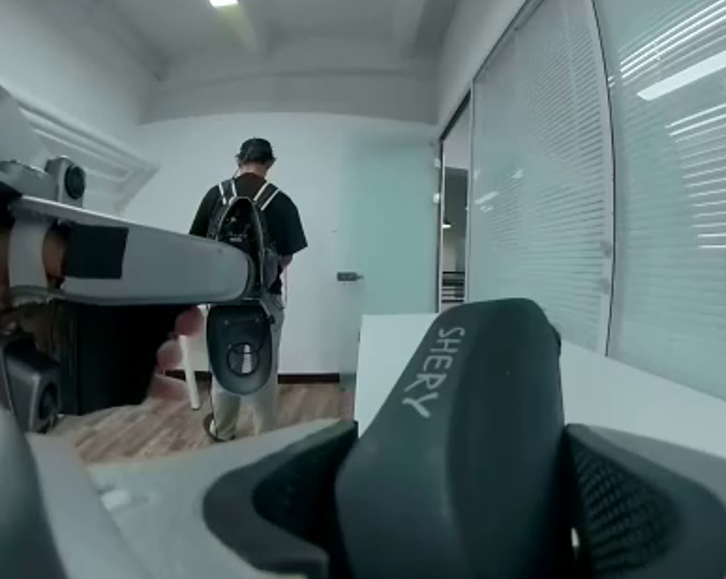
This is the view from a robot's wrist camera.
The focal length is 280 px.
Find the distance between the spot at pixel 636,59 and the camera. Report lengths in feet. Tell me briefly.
Roughly 1.2 feet from the viewpoint.

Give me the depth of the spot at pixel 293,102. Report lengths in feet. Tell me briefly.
8.3 feet or so.

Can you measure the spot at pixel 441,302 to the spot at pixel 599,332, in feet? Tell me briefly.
Roughly 6.7 feet.

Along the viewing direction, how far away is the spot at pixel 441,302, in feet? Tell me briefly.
It's roughly 8.5 feet from the lens.

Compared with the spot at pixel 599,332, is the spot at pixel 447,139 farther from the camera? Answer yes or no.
Yes

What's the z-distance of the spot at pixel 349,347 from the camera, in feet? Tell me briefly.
8.8 feet from the camera.

